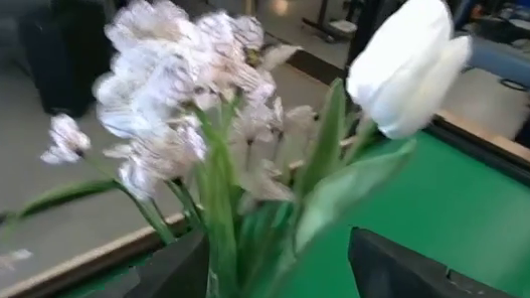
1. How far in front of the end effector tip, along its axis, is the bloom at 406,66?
About 6.5cm.
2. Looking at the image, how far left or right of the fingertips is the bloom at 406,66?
Right 6.2cm.
